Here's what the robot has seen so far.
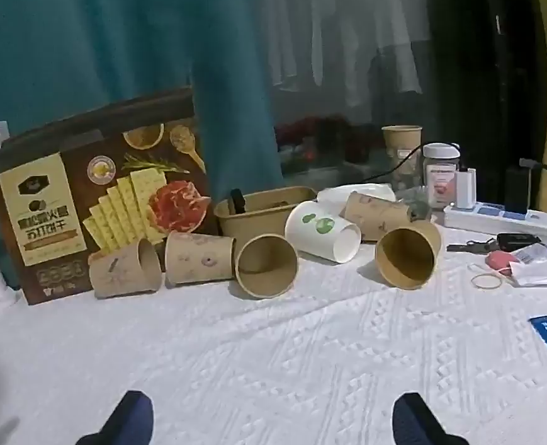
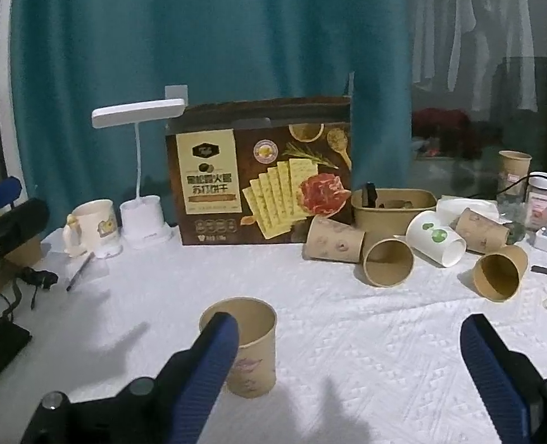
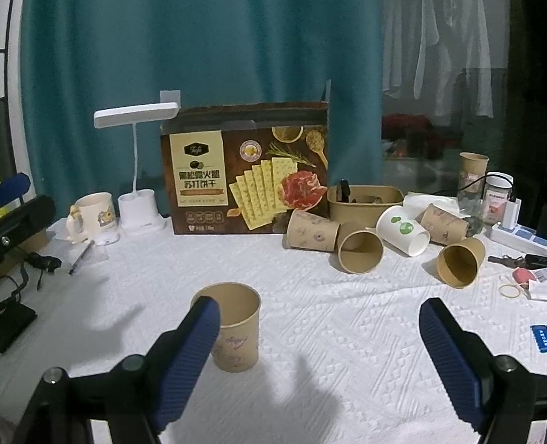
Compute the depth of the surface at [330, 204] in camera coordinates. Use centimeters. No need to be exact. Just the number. 62
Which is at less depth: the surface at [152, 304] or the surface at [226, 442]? surface at [226, 442]
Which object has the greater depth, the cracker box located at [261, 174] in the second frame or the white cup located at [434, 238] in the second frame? cracker box
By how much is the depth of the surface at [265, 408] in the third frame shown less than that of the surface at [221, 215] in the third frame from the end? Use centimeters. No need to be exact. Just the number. 32
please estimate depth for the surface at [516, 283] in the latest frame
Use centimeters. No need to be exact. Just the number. 38
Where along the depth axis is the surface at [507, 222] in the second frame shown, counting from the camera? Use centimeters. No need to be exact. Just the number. 54
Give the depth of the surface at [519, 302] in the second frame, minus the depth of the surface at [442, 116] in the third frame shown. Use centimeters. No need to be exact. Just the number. -80
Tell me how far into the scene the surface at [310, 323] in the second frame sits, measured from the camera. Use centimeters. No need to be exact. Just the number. 42
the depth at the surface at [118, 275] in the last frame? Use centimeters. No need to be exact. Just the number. 50
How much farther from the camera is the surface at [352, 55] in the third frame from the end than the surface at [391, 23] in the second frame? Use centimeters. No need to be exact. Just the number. 73
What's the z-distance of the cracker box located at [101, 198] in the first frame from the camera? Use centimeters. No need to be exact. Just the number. 51
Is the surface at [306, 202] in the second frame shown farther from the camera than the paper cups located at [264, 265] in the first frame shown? Yes.
